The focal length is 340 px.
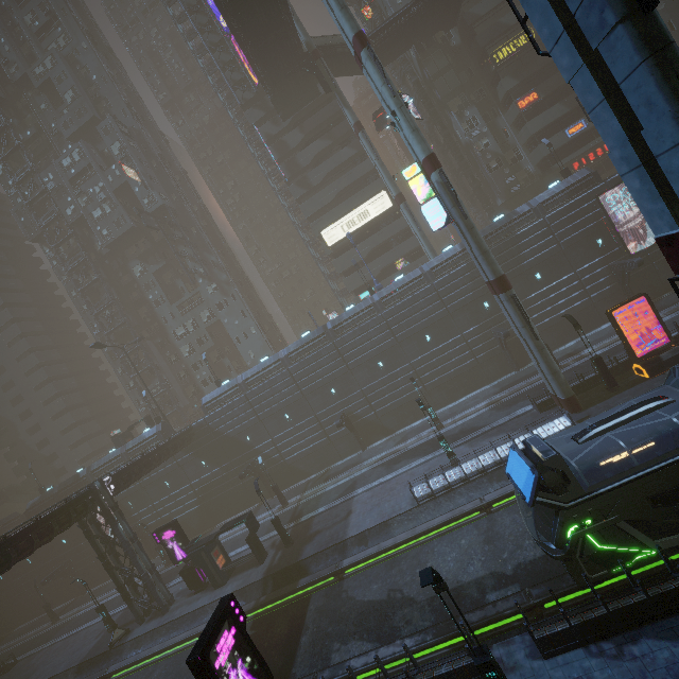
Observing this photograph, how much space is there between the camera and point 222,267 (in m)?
53.1

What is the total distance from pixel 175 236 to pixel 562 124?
175 feet

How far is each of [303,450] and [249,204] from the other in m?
59.5

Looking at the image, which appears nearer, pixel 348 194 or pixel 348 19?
pixel 348 19

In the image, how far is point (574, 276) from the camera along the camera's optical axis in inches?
1291

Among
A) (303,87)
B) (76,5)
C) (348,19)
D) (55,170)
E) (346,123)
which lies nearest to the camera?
(348,19)

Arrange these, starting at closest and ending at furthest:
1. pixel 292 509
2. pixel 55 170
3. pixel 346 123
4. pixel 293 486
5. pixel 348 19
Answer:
1. pixel 348 19
2. pixel 292 509
3. pixel 293 486
4. pixel 346 123
5. pixel 55 170

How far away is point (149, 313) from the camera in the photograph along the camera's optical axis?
55312 millimetres

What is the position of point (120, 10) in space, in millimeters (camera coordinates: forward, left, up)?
(75562, 48761, 73319)

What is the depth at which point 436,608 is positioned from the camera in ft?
51.9

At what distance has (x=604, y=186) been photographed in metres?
31.7

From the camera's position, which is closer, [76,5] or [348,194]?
[348,194]

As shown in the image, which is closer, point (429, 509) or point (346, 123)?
point (429, 509)

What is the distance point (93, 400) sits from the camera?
216ft

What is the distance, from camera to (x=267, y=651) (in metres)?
19.1

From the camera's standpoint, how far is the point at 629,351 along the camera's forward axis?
21625 mm

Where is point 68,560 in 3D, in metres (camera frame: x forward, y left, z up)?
(44.28, 35.36, -28.85)

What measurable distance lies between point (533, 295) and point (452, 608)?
92.6ft

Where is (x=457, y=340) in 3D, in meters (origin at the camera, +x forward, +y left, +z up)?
(34.91, -12.16, -0.05)

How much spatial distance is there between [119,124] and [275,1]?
33816mm

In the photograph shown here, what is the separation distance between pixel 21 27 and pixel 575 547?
3558 inches

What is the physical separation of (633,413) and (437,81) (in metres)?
47.2

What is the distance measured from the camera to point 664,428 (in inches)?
500
